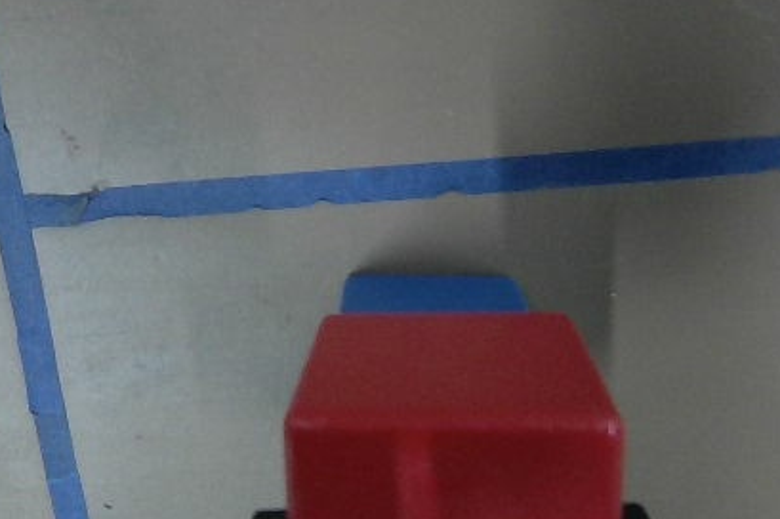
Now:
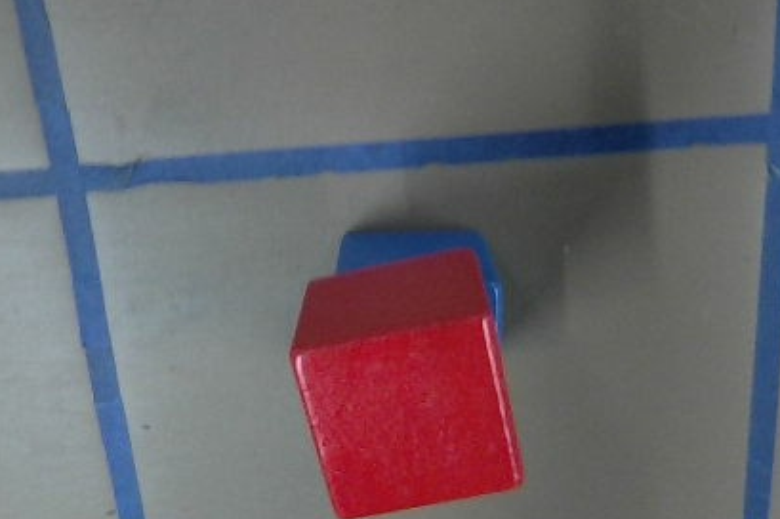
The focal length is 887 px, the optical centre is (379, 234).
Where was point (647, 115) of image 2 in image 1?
[716, 133]
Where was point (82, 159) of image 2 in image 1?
[27, 188]
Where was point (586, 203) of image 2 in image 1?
[638, 239]
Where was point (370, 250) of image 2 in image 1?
[380, 298]
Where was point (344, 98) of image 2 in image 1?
[343, 113]
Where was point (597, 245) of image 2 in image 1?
[651, 290]
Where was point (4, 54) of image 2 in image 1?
out of view
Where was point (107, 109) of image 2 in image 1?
[56, 128]
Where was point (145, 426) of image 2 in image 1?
[108, 505]
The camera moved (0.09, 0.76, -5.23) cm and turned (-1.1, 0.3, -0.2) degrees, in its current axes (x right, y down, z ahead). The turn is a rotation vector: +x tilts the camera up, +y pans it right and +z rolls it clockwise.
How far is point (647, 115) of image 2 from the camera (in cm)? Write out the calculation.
Match in image 1: (716, 133)
Lens distortion: small
With the camera's turn undone = (716, 133) rotated by (1.1, -0.3, 0.2) degrees = (712, 117)
Disparity in x = 712 − 647 = 65 px
Pixels from centre = 712 − 379 = 333 px
Depth = (focal length × move right − pixels from centre × move ahead) ÷ disparity = (887 × 0.09 − 333 × (-5.23)) ÷ 65 = (79.83 − (-1741.59)) ÷ 65 = 1821.42 ÷ 65 = 28.0 cm
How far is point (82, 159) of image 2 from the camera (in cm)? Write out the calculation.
Match in image 1: (27, 188)
Lens distortion: small
With the camera's turn undone = (27, 188) rotated by (1.1, -0.3, 0.2) degrees = (21, 170)
Disparity in x = 21 − 82 = -61 px
Pixels from centre = 21 − 379 = -358 px
Depth = (focal length × move right − pixels from centre × move ahead) ÷ disparity = (887 × 0.09 − (-358) × (-5.23)) ÷ (-61) = (79.83 − 1872.34) ÷ (-61) = -1792.51 ÷ (-61) = 29.4 cm
